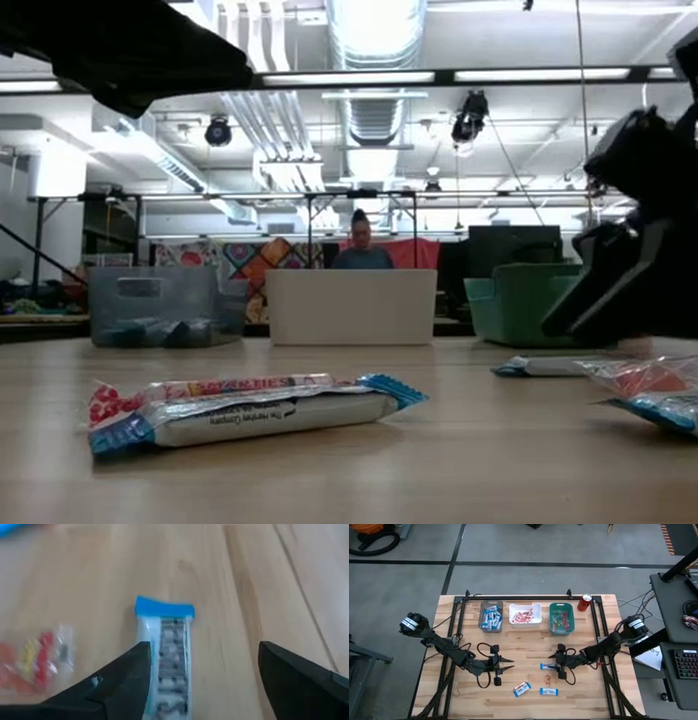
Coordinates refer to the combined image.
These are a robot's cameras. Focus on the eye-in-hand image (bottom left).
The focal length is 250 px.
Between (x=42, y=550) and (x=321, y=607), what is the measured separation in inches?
7.56

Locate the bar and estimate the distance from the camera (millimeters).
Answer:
(167, 660), 123 millimeters

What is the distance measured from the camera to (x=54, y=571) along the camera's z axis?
0.16 m

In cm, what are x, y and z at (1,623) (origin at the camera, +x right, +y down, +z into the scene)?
(-9.6, 0.1, 14.2)

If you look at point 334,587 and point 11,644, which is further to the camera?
point 334,587

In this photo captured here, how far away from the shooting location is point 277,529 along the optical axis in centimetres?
19.5

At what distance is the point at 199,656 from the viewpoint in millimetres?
132

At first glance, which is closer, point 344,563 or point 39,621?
point 39,621

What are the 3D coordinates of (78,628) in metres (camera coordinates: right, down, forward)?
(-0.053, 0.003, 0.141)

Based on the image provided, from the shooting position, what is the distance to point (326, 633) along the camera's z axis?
0.14 m

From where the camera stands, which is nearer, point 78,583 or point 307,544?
point 78,583

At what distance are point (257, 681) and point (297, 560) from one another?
104 millimetres

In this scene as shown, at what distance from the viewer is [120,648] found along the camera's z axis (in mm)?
134

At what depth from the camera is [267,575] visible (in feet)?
0.54

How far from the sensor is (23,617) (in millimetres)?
144

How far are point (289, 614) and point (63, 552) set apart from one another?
0.16 metres

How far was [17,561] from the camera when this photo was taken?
0.551ft

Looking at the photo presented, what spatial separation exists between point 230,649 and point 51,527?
0.527 feet
